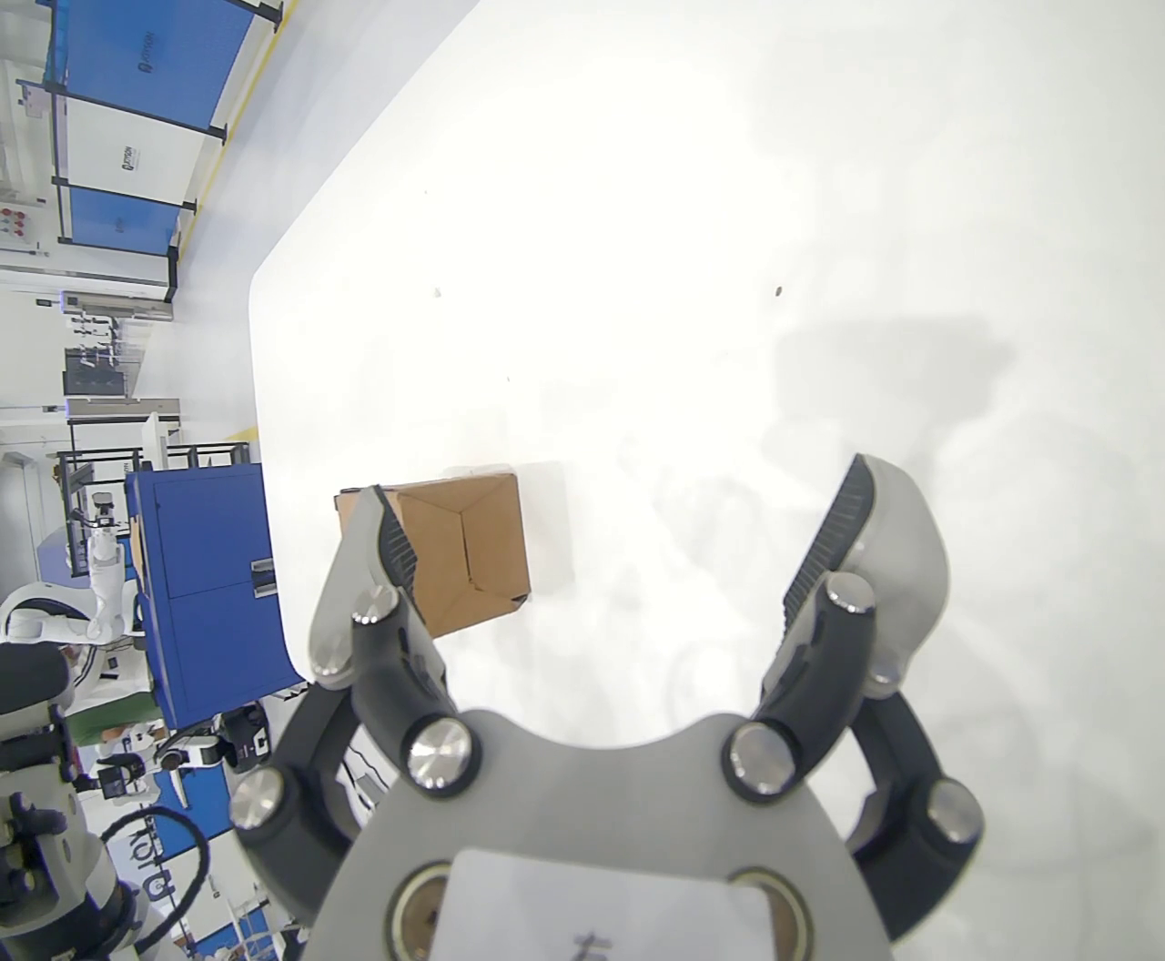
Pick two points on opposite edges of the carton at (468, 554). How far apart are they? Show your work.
Actual size ≈ 8.8 cm
Edges: (448, 479), (486, 619)
Size in the image = √((486 - 448)² + (619 - 479)²) = 145 px
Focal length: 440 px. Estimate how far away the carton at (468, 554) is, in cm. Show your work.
Depth = focal length × actual size / size in the image = 440 × 8.8 / 145 = 26.7 cm
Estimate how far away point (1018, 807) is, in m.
0.140
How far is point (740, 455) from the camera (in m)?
0.195
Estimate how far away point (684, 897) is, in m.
0.044
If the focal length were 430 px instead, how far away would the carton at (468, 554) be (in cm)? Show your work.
Depth = focal length × actual size / size in the image = 430 × 8.8 / 145 = 26.1 cm
